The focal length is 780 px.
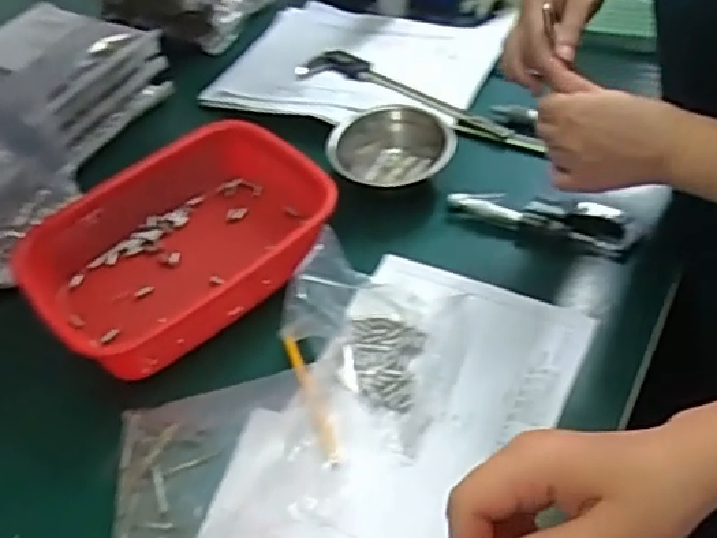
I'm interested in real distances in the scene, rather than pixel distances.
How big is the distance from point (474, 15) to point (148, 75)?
421 mm

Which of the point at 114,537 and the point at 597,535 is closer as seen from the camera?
the point at 597,535

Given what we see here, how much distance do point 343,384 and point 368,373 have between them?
0.02 meters

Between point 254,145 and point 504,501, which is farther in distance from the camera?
point 254,145

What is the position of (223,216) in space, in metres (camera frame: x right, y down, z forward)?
(-0.140, -0.054, 0.802)

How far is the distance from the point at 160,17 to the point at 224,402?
23.05 inches

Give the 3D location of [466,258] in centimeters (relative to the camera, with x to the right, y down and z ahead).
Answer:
(10.8, -1.0, 78.4)

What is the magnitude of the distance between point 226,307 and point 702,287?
16.37 inches

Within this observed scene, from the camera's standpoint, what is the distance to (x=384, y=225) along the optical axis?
30.62 inches

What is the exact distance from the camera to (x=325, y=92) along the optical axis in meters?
0.90

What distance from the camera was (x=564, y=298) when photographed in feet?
2.46

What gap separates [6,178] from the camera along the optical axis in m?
0.79

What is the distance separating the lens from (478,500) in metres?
0.32

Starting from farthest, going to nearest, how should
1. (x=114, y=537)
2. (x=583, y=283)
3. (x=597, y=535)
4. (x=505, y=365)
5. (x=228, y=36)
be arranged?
(x=228, y=36), (x=583, y=283), (x=505, y=365), (x=114, y=537), (x=597, y=535)

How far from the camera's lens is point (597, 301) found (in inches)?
28.69

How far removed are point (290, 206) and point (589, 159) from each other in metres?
0.33

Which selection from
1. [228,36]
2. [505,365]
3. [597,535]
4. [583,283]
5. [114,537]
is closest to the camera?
[597,535]

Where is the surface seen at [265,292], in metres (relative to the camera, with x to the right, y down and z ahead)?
(-0.086, 0.022, 0.715)

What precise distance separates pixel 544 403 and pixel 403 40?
1.771ft

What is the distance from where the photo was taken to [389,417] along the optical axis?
0.64m

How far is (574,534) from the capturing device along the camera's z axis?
31.5 centimetres

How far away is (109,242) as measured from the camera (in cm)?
78.2

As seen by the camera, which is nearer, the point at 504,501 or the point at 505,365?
the point at 504,501
